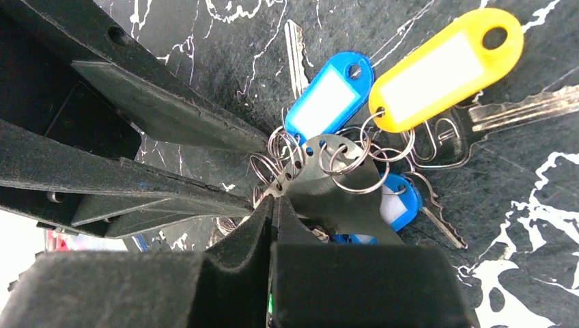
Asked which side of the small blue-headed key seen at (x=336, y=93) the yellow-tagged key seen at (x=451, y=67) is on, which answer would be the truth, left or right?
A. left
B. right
B. right
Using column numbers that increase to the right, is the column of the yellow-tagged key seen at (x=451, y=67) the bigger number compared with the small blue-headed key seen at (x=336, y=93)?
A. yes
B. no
A. yes
